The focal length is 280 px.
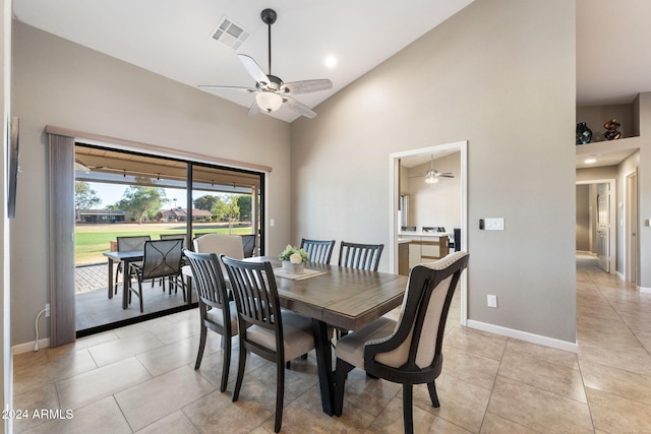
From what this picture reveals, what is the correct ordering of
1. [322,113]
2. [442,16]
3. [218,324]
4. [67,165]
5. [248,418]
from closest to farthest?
[248,418] < [218,324] < [67,165] < [442,16] < [322,113]

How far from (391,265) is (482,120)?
6.70 ft

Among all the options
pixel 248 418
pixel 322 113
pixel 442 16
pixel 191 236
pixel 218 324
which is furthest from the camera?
pixel 322 113

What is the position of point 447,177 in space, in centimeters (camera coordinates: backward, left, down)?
(-738, -326, -106)

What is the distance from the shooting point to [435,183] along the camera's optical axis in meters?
8.02

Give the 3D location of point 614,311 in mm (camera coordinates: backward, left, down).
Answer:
(-3510, -3690, 1206)

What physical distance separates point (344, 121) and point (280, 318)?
3.34 meters

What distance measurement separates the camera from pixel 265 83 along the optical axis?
7.51 feet

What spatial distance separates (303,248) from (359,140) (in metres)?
1.80

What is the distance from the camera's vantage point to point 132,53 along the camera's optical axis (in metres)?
2.99

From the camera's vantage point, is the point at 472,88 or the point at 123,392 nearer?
the point at 123,392

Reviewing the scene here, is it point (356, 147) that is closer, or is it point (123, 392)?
point (123, 392)

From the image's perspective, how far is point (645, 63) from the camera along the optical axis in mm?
3674

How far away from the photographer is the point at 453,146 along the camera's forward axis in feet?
10.4

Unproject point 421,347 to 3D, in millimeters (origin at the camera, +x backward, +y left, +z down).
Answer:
(-1499, -524, 709)

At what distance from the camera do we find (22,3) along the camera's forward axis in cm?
235

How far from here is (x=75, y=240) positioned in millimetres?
2855

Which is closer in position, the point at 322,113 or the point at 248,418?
the point at 248,418

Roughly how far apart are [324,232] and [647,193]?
16.5ft

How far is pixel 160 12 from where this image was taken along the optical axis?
2576mm

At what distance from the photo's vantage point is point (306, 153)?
15.6ft

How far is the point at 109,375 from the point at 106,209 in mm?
1947

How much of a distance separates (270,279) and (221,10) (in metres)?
2.61
